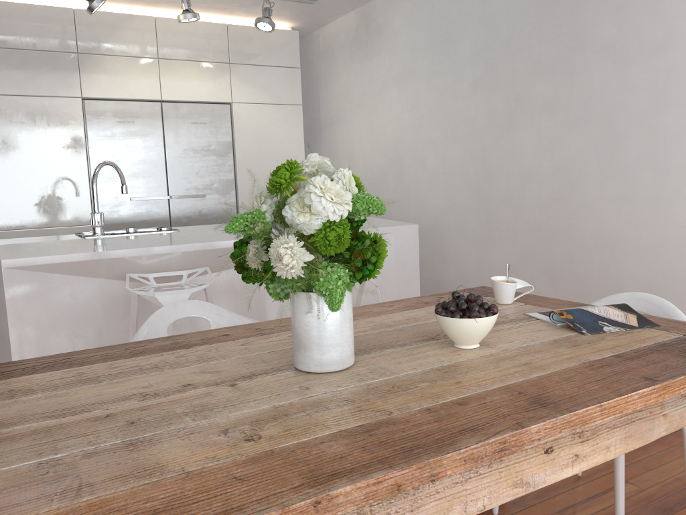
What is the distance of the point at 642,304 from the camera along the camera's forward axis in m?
1.98

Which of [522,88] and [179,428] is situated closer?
[179,428]

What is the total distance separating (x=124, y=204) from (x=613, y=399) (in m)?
4.12

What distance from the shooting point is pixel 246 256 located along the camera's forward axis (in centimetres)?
107

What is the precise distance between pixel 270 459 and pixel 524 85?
300 cm

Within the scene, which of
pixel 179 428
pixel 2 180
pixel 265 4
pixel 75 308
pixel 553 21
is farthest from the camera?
pixel 265 4

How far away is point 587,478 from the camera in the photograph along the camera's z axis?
220 centimetres

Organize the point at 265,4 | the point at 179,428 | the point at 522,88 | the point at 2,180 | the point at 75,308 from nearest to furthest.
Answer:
the point at 179,428
the point at 75,308
the point at 522,88
the point at 2,180
the point at 265,4

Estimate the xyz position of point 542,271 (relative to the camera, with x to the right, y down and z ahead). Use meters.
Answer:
(1.12, 0.08, 3.34)

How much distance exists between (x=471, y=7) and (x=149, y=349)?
305 cm

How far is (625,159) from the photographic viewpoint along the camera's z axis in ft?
9.30

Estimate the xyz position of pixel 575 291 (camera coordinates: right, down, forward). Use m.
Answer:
(1.23, 0.18, 3.16)

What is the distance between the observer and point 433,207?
13.5ft

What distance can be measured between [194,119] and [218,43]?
639 millimetres

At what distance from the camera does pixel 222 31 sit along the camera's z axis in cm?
474

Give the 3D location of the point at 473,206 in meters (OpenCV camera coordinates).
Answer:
(0.83, -0.33, 3.78)

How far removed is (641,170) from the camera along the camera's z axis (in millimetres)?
2769

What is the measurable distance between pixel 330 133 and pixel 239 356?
4.14 meters

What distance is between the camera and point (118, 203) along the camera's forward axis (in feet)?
14.6

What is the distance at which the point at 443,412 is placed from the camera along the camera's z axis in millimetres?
978

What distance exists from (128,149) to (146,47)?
30.7 inches

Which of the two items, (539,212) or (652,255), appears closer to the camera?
(652,255)

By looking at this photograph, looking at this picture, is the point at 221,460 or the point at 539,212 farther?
the point at 539,212
